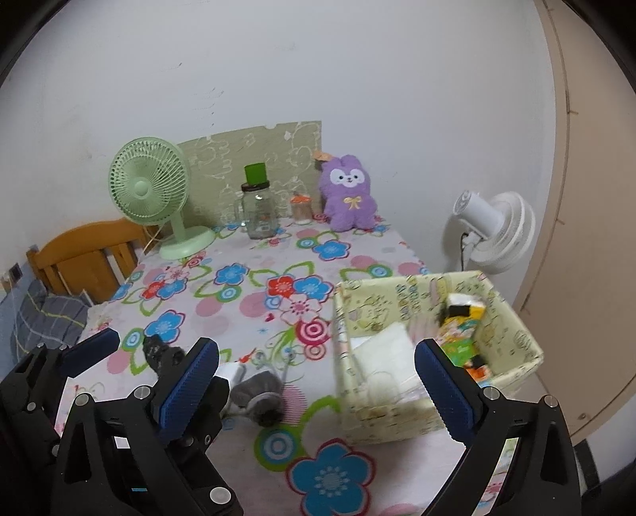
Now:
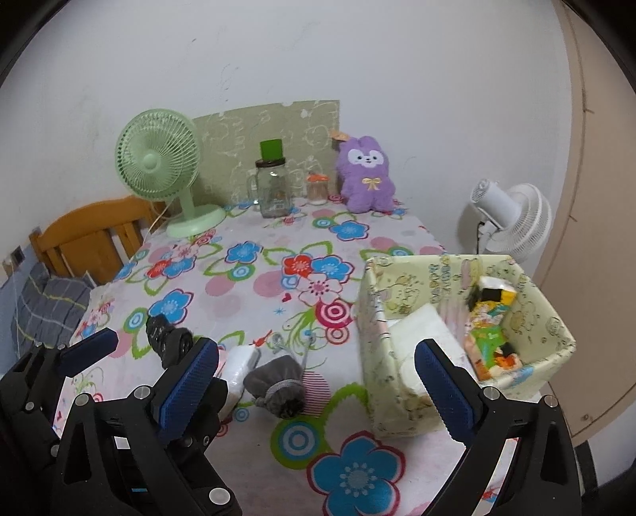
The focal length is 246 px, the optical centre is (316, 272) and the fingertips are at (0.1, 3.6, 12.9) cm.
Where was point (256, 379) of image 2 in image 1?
[240, 392]
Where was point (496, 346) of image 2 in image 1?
[466, 359]
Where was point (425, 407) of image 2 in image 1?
[376, 417]
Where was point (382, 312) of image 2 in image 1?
[345, 333]
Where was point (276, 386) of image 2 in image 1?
[257, 398]
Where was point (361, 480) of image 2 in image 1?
[334, 482]
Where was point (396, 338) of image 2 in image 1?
[364, 354]
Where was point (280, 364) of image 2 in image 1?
[261, 379]
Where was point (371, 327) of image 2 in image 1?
[337, 346]
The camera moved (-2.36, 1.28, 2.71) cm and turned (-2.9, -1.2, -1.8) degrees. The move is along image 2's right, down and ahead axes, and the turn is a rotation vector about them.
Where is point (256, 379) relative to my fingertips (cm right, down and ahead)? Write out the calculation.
In image 1: (240, 392)
Lens distortion: too large to triangulate
Depth by eye ≈ 21.3 cm
Right of the camera ≈ -5.7 cm
Down from the camera ≈ 10.2 cm
Offset = (right, down, depth) - fingertips = (-5.7, 10.2, 21.3) - (0.1, 3.6, 12.9) = (-5.8, 6.6, 8.4) cm
Would closing now pinch that exact spot? no
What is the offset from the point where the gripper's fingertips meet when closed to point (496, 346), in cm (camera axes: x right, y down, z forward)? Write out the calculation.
In image 1: (466, 359)
Lens distortion: too large to triangulate
Depth by eye ≈ 21.0 cm
Right of the camera ≈ 20.2 cm
Down from the camera ≈ 8.4 cm
Offset = (right, down, depth) - fingertips = (20.2, 8.4, 21.0) - (0.1, 3.6, 12.9) = (20.1, 4.8, 8.1) cm
Would closing now pinch that exact spot? no
